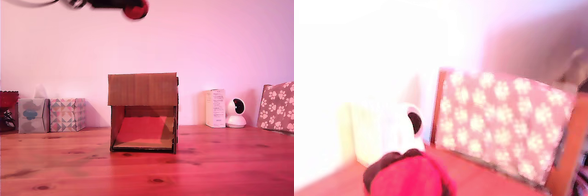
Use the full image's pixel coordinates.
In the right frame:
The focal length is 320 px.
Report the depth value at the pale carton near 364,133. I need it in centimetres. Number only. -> 66.7
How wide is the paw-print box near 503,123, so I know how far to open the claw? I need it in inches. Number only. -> 10.1
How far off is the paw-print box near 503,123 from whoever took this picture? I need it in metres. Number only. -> 0.633
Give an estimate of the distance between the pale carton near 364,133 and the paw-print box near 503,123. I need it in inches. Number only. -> 10.9
